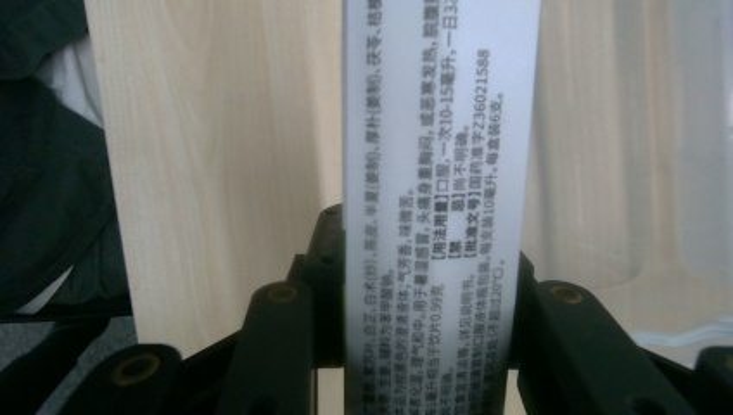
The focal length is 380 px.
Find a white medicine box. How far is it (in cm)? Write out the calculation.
Position in the image: (436, 173)
Endpoints: (344, 207), (522, 207)
Size in the image = 522 - 344 = 178 px
Actual size ~ 3.1 cm
Depth = focal length * actual size / size in the image = 380 * 3.1 / 178 = 6.6 cm
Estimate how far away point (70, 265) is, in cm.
33.7
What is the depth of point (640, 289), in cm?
31.8
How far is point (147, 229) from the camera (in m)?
0.26
